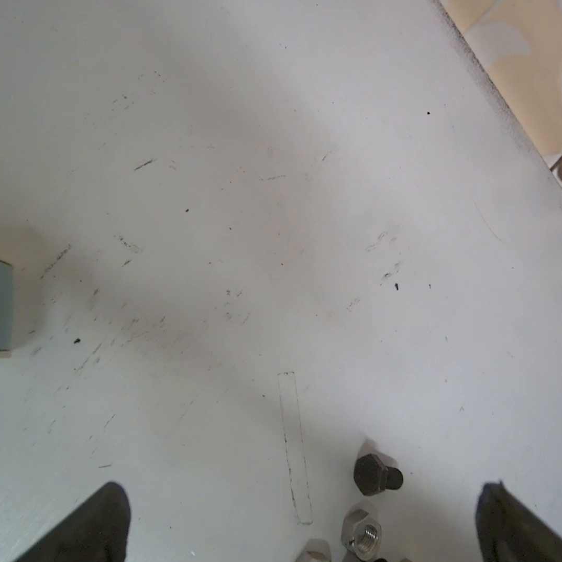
**Question:** Along the approach axis, how far is the black bolt at x=376, y=476 ahead of the jaws?
**Answer:** about 96 mm

**Question:** Is the black bolt at x=376, y=476 leftwards compared to the claw?
**Answer:** nope

